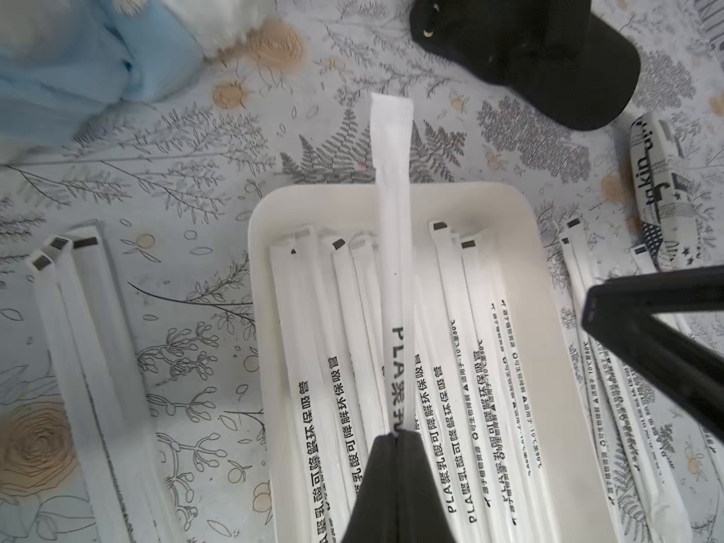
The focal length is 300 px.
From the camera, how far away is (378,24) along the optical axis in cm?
26.4

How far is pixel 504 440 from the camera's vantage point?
0.197 m

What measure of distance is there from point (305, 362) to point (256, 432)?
44 millimetres

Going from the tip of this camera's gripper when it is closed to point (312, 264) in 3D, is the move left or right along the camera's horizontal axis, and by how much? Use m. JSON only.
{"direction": "left", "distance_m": 0.040}

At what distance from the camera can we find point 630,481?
0.223 m

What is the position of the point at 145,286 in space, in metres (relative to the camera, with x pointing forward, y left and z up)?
(0.184, 0.120, -0.008)

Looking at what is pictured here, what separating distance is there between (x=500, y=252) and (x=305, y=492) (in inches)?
7.80

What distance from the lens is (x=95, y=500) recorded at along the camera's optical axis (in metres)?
0.158

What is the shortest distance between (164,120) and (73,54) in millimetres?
68

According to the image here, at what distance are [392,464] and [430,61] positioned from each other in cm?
29.7

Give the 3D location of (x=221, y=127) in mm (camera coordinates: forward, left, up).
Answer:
(215, 92, 90)

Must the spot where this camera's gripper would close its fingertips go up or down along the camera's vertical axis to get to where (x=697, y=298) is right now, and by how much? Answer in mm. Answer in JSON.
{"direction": "up", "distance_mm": 44}

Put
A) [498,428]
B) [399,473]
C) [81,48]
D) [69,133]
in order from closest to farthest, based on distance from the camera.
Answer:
[399,473] < [81,48] < [69,133] < [498,428]

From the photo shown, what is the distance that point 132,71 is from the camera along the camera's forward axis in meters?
0.171

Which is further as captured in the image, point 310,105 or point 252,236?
point 310,105

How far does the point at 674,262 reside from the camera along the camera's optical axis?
0.253 metres

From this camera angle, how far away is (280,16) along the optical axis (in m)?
0.243

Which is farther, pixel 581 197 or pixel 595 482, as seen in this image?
pixel 581 197

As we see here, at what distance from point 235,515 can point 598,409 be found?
0.858 feet

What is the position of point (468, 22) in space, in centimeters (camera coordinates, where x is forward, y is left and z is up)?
(25.2, -9.1, 19.7)

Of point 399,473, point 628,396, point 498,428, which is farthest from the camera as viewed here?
point 628,396

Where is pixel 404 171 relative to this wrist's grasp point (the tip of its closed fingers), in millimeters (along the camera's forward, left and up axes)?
(1, -4, 80)

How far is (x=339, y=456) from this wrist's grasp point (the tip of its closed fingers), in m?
0.099

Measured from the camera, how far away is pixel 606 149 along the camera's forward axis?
11.71 inches

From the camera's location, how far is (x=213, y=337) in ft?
0.610

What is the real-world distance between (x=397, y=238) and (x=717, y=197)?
0.480m

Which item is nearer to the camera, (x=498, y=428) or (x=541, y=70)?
(x=498, y=428)
